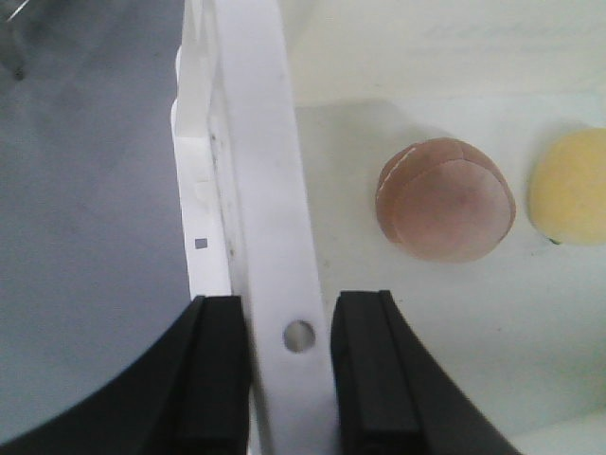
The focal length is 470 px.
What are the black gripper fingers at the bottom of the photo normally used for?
Grasping objects
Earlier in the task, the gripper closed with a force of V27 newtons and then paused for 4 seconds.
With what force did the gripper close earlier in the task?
V27 newtons
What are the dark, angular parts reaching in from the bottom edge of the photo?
Robot gripper fingers
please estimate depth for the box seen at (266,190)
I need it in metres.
0.092
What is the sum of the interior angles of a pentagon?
540 degrees
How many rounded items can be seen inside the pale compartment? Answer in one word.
Two
